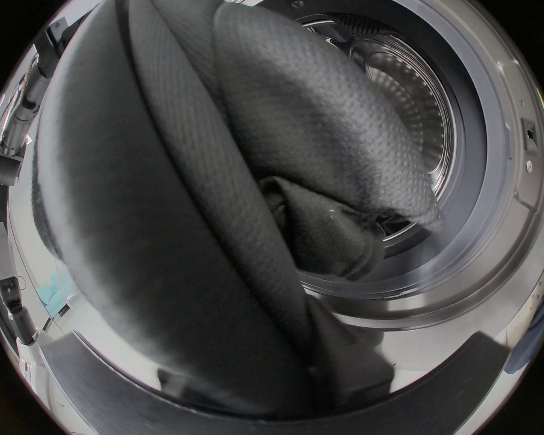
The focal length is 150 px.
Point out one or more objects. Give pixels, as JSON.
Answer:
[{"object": "garment", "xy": [199, 198]}, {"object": "drum", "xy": [413, 96]}]

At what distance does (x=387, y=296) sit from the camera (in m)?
0.119

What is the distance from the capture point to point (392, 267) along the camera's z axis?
125 millimetres
